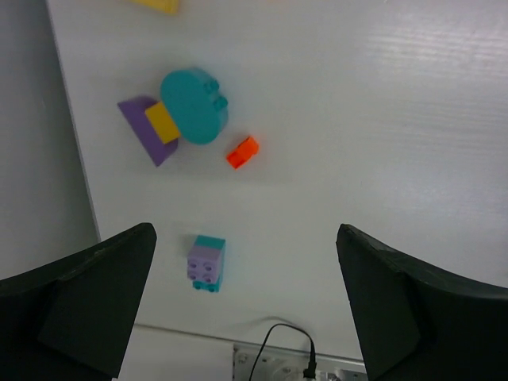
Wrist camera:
gripper tip distance to the lilac brick near (x=132, y=109) (centimeters) = 17.7
gripper tip distance to the yellow brick near (x=161, y=121) (centimeters) = 15.9
